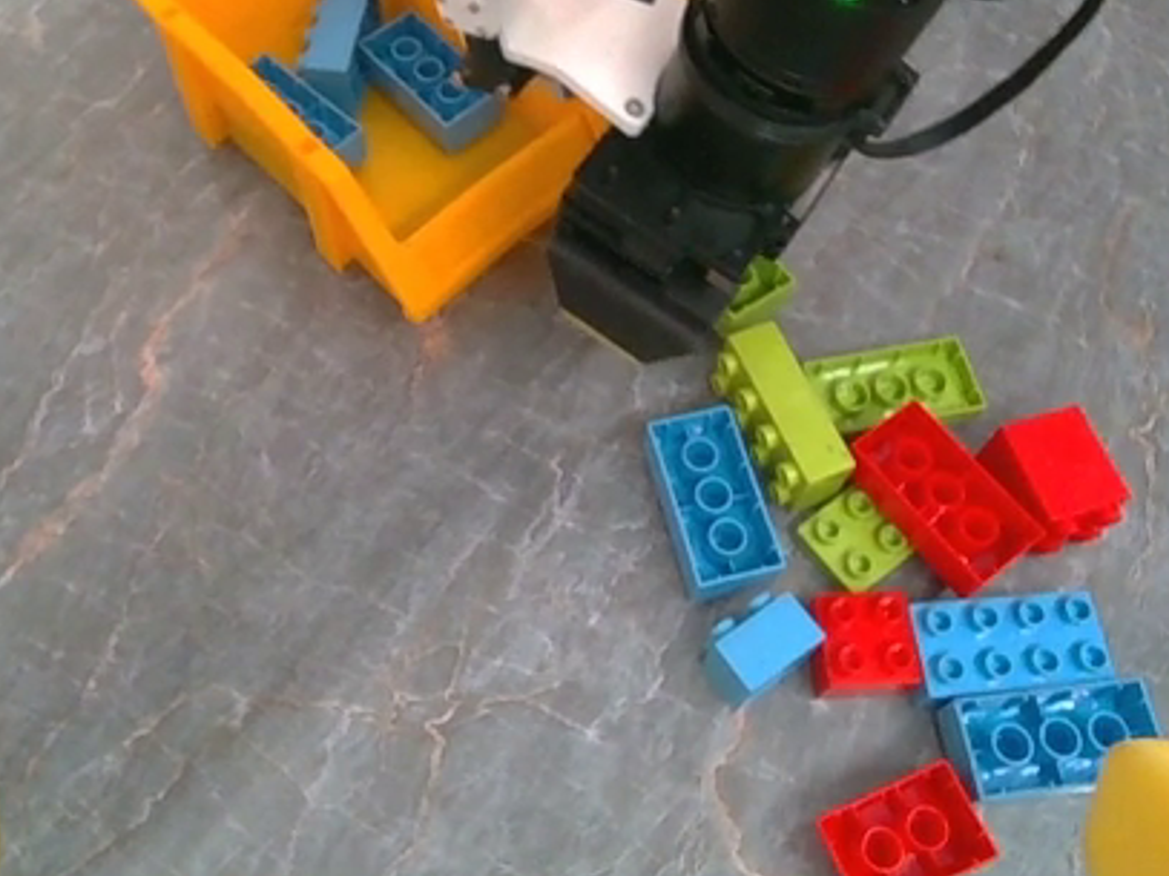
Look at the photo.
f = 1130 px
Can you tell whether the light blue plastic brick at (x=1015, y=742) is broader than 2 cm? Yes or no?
Yes.
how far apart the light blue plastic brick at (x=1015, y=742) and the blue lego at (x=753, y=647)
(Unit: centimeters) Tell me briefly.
9.1 cm
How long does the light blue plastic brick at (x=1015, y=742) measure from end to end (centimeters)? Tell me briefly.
6.8 cm.
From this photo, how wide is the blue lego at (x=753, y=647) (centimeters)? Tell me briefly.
Looks like 2.3 cm.
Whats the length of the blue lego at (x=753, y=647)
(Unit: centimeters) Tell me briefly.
I make the blue lego at (x=753, y=647) about 3.8 cm.
